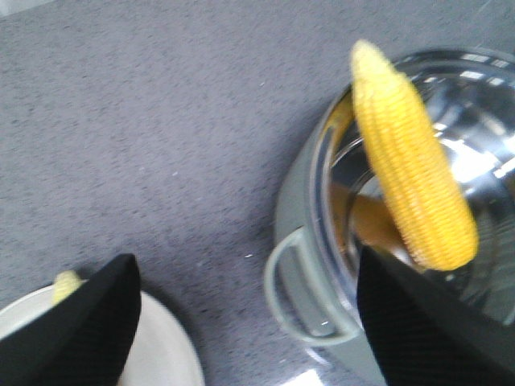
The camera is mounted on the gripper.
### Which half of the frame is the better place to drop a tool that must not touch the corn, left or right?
left

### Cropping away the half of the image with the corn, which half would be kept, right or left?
left

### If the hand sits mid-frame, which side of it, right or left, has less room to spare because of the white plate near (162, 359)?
left

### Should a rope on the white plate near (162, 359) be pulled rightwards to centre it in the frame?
yes

